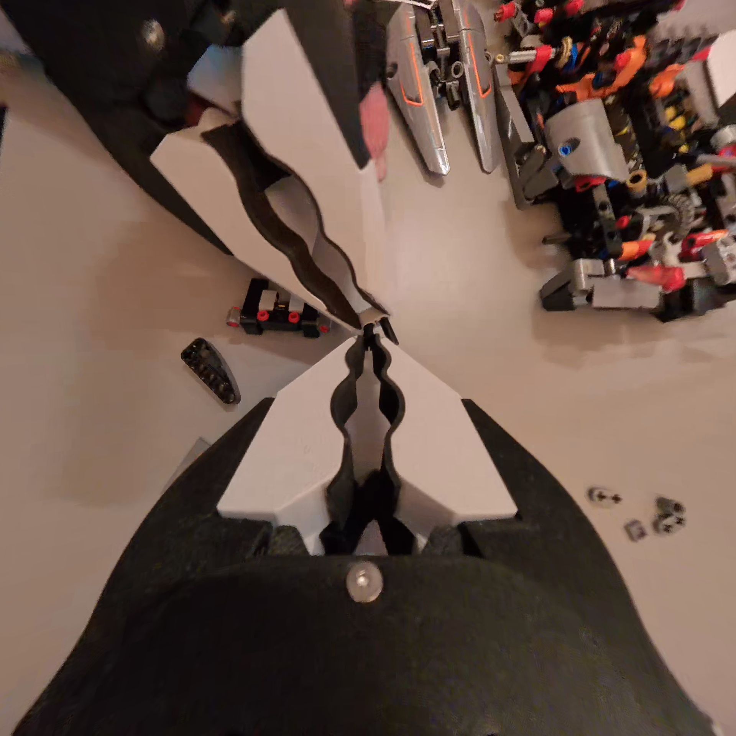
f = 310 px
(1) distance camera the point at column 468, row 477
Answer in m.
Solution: 0.071 m
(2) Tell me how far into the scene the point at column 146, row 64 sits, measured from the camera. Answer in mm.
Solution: 88 mm
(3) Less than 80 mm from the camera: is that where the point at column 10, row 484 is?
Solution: nope
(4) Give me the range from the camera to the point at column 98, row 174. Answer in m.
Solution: 0.189 m
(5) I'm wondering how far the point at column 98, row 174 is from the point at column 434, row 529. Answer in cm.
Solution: 26.6 cm
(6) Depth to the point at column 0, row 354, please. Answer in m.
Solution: 0.169 m
